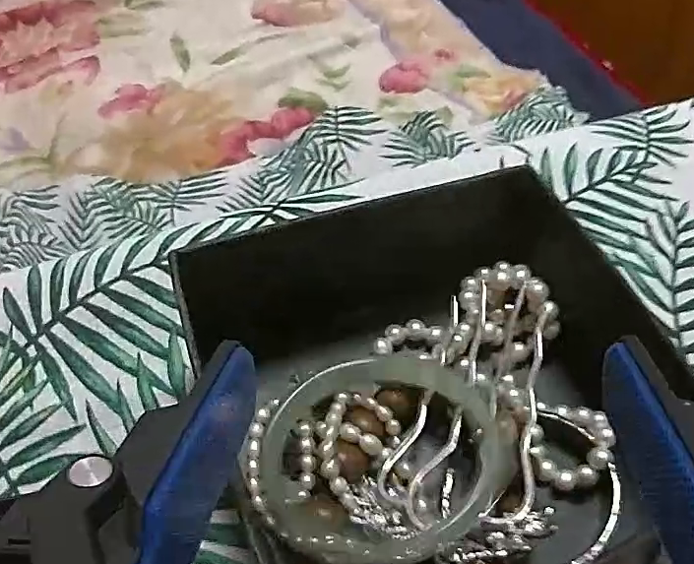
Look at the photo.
Operator: Quick one: depth of the spot at (396, 443), in inches?
Robot: 7.4 inches
Operator: Which one is closer up, the spot at (245, 198) or the spot at (592, 3)?
Robot: The spot at (245, 198)
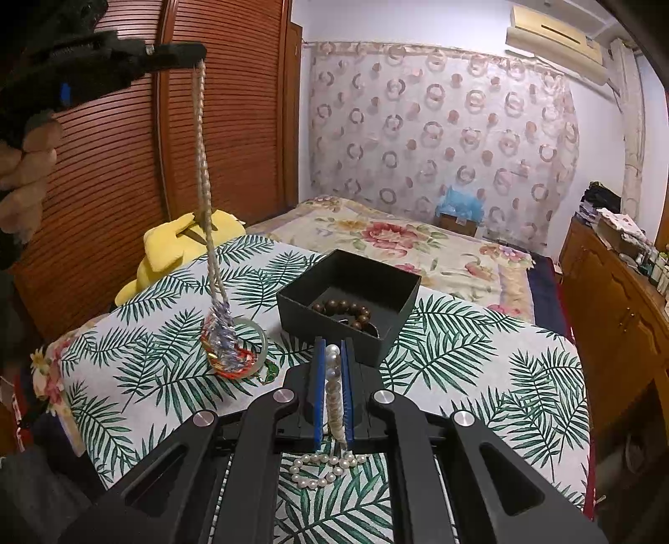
Operator: Quick one: depth of the spot at (294, 115), in inches?
Robot: 73.2 inches
Operator: Which one is closer up, the spot at (424, 124) or the spot at (314, 242)?
Robot: The spot at (314, 242)
